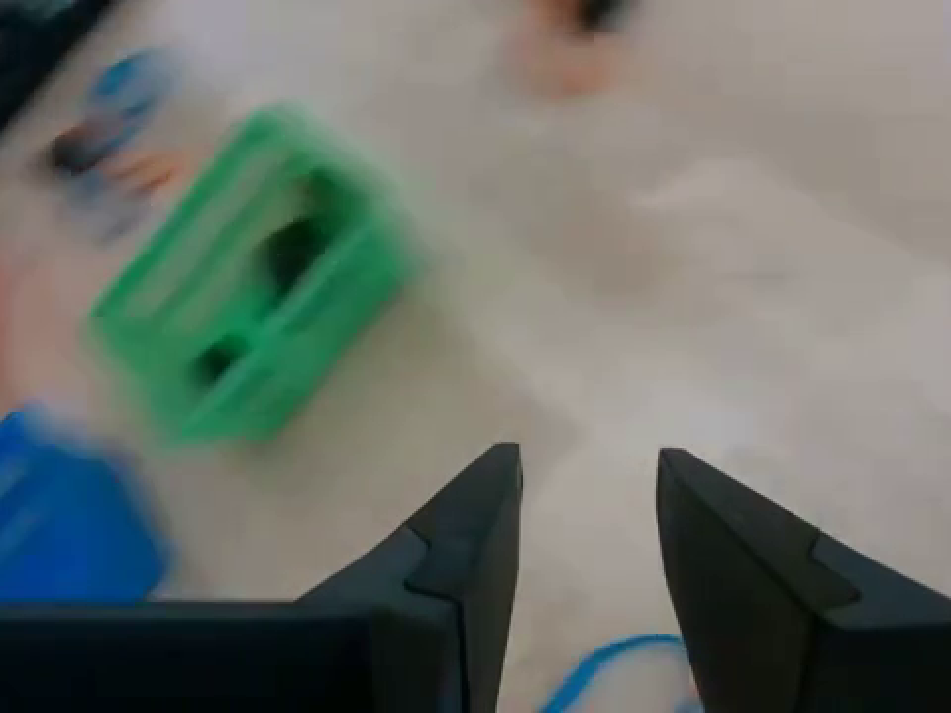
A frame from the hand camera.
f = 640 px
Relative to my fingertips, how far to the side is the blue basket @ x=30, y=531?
left: 30.1 cm
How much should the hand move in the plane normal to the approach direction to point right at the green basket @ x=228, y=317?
left: 18.7 cm / down: 5.0 cm
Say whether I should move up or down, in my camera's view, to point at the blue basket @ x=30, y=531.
down
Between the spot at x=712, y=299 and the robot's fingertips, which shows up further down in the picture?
the robot's fingertips
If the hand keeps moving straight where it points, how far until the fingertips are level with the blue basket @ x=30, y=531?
around 21.2 cm
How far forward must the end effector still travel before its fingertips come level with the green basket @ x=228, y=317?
around 25.8 cm
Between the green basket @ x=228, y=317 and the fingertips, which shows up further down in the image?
the fingertips
